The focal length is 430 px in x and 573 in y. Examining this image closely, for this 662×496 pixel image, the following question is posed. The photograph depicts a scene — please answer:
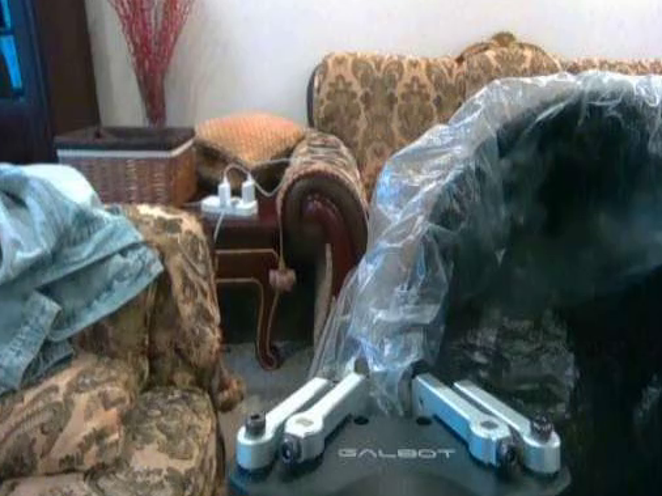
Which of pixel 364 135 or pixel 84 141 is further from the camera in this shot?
pixel 364 135

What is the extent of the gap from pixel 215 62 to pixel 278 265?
3.585ft

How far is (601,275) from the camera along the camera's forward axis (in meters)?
0.21

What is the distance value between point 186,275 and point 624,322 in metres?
0.93

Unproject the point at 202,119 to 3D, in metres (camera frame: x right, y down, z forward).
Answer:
(-0.699, -0.526, 2.343)

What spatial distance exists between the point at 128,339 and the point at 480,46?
2020 mm

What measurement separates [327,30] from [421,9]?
52.2 centimetres

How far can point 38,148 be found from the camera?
1.96 m

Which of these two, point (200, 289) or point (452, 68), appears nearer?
point (200, 289)

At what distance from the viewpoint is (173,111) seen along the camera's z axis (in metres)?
2.33

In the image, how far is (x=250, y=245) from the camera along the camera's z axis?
1652 mm

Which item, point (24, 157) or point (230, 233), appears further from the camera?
point (24, 157)

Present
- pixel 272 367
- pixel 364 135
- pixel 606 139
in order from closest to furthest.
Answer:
pixel 606 139, pixel 272 367, pixel 364 135

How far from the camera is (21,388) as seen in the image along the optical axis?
793 mm

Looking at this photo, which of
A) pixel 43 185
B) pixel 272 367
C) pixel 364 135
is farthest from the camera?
pixel 364 135

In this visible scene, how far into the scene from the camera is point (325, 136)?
6.564 ft

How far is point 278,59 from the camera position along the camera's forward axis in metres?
2.29

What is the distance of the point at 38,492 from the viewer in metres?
0.72

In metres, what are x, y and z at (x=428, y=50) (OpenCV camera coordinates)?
(0.543, -0.827, 2.304)

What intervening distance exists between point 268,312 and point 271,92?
1041 mm

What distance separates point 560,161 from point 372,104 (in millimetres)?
1940

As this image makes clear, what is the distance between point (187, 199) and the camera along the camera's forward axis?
5.799 feet

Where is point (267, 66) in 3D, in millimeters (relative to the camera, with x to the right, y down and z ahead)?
(-342, -739, 2296)
